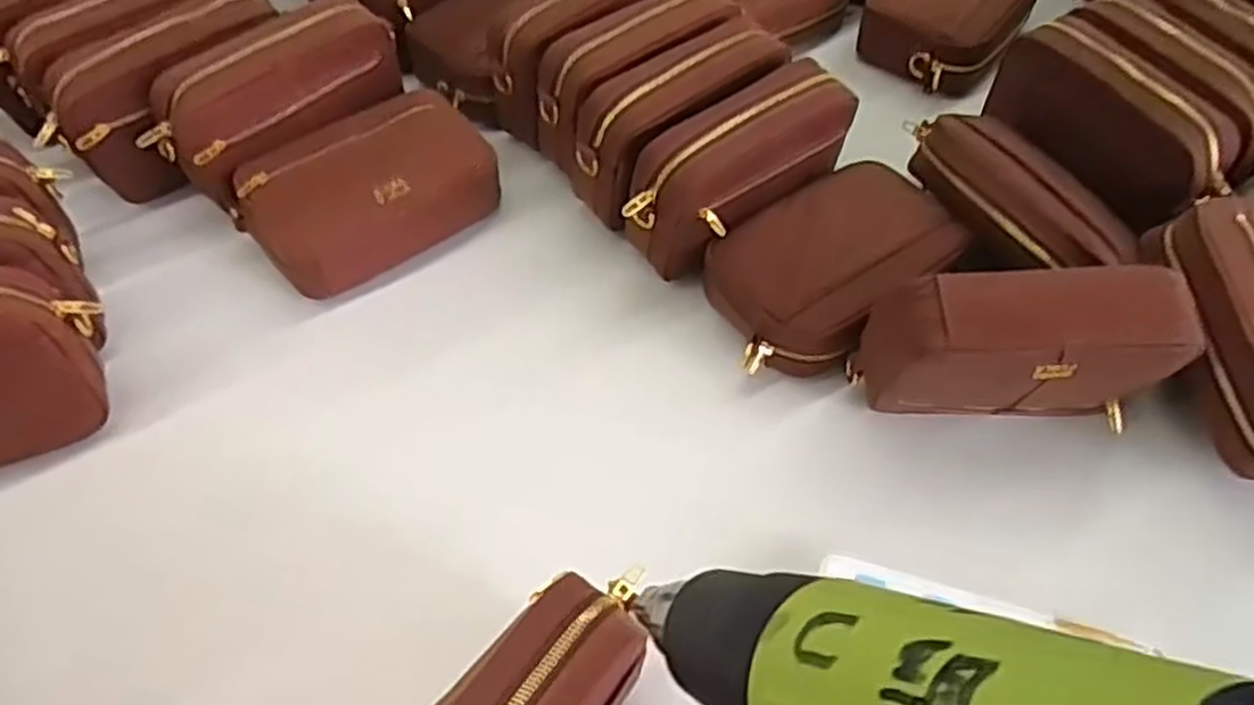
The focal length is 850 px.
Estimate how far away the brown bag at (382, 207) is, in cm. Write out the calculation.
Endpoints: (259, 245), (484, 137)
Real size ≈ 20.3 cm
Size in the image = sqrt((484 - 259)^2 + (245 - 137)^2) = 250 px
Depth = focal length * real size / size in the image = 850 * 20.3 / 250 = 69.0 cm
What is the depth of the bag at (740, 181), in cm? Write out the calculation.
Endpoints: (630, 242), (842, 83)
Real size ≈ 20.4 cm
Size in the image = sqrt((842 - 630)^2 + (242 - 83)^2) = 265 px
Depth = focal length * real size / size in the image = 850 * 20.4 / 265 = 65.4 cm
